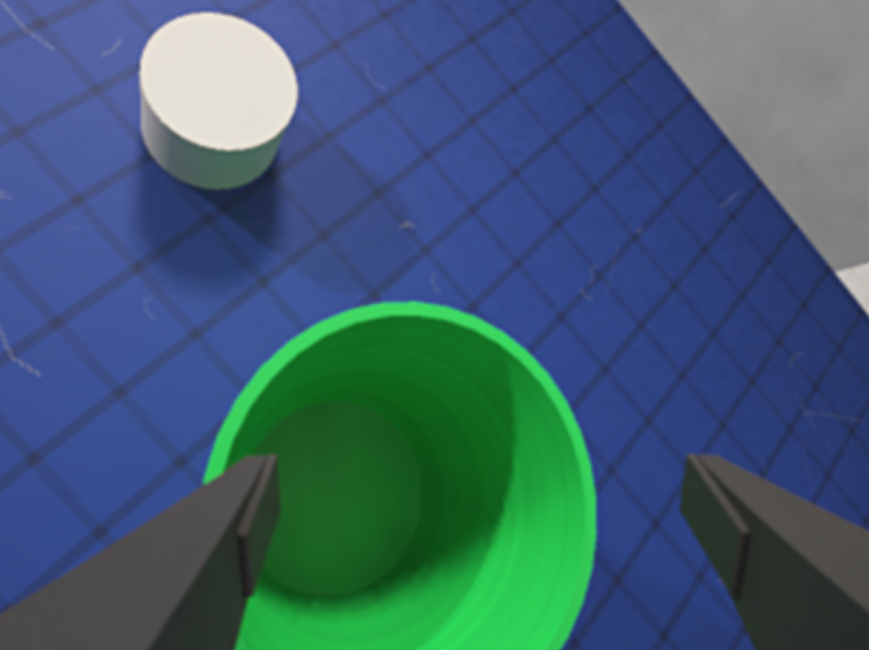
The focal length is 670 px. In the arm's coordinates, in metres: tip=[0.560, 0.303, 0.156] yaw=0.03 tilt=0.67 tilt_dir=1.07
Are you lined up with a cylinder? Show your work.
Cylinder: pixel (215, 100)
Going straight down, the gripper lands at: (324, 475)
Offset right in the picture ≈ -0.043 m
Offset up in the picture ≈ 0.107 m
Picture right, in the arm's axes = (cos(yaw), sin(yaw)) = (cos(0.03), sin(0.03)) = (1.000, 0.030)
Picture up, in the arm's axes = (-sin(yaw), cos(yaw)) = (-0.030, 1.000)
Move = offset right × picture right + offset up × picture up = -0.043 × (1.000, 0.030) + 0.107 × (-0.030, 1.000) = (-0.046, 0.106) m
Target = tip + move = (0.560, 0.303) + (-0.046, 0.106) = (0.514, 0.409) m
Length of the move = √((-0.046)² + 0.106²) = 0.116 m
Lined up (within 0.02 m)? 0.116 ≥ 0.02, so no
